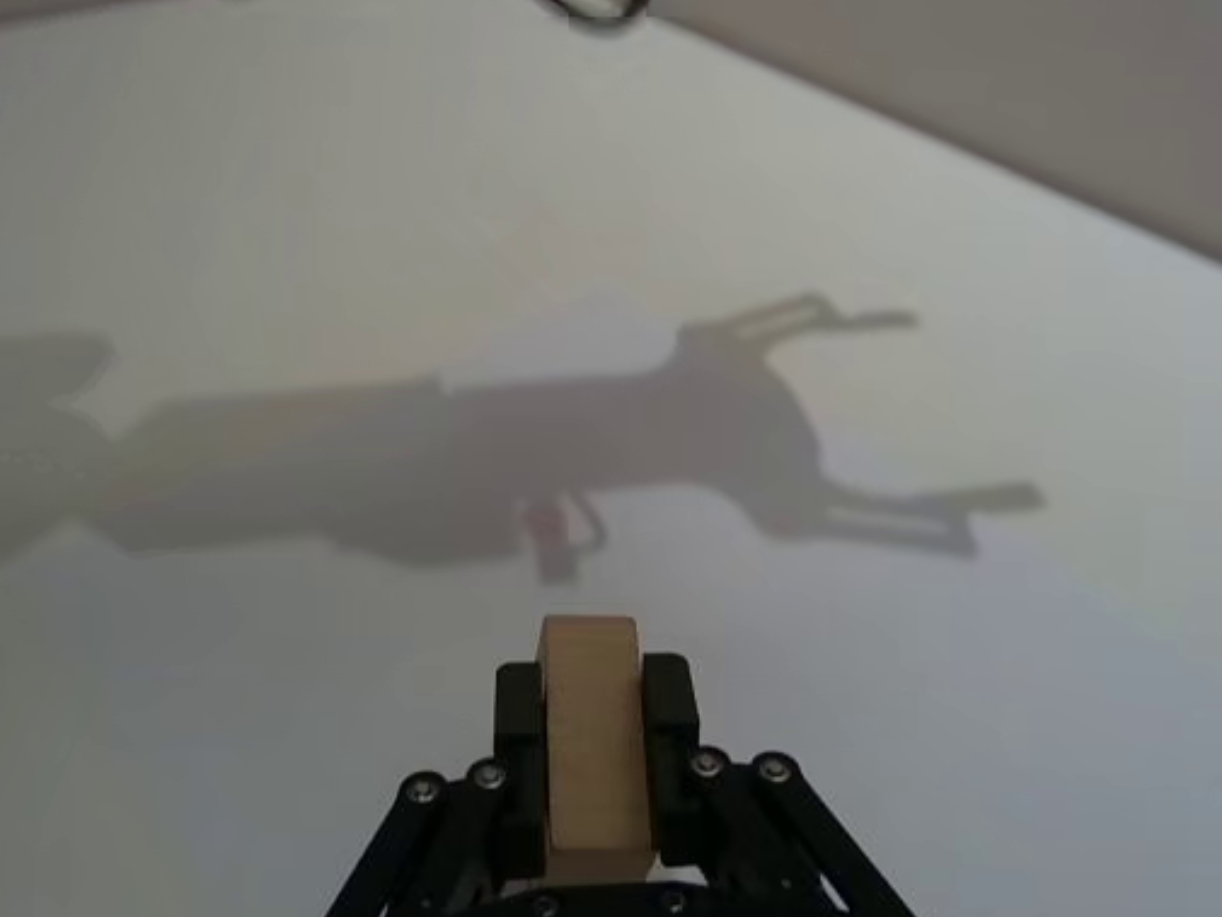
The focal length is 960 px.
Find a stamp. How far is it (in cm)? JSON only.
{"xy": [591, 751], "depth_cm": 15.7}
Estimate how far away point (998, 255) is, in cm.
37.7
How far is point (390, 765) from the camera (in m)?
0.21
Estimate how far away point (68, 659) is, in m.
0.23
